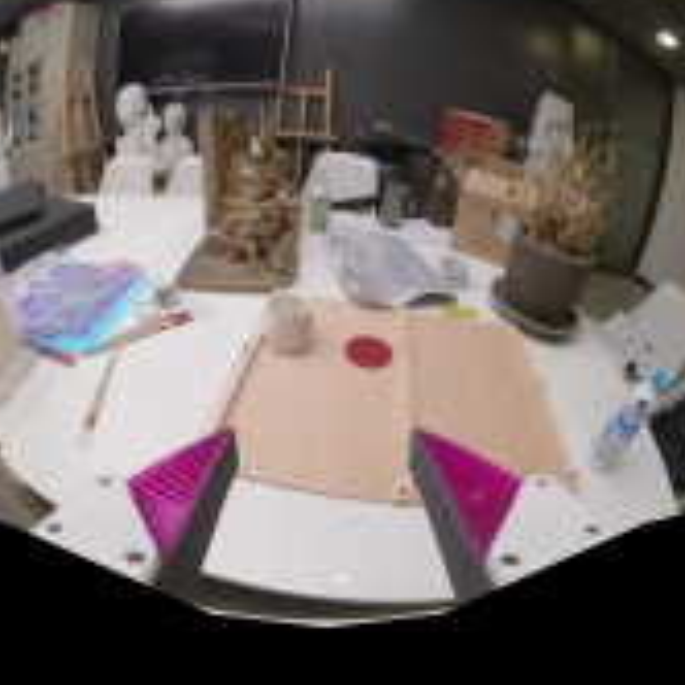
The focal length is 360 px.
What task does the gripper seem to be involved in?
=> Probably moving the cup onto the red disc
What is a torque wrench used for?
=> It is used to tighten a bolt or nut to a specific torque.
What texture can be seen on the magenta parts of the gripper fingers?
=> They have rows of thin parallel ridges.
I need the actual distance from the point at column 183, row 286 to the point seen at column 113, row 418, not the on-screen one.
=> ~0.376 meters
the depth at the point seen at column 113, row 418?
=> ~0.471 meters
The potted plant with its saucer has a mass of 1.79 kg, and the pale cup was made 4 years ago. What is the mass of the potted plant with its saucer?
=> 1.79 kg
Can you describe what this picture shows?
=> A gripper with two magenta-and-grey fingers faces a cluttered white table holding wooden boards, a pale cup, a potted dried plant, papers and a bottle, with easels and white busts behind.
